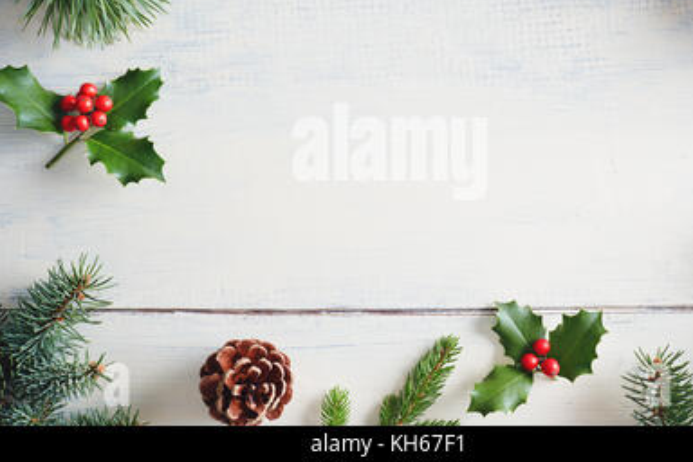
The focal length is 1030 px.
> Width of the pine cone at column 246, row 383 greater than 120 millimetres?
no
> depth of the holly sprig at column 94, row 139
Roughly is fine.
603 millimetres
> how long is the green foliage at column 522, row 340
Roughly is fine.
90 millimetres
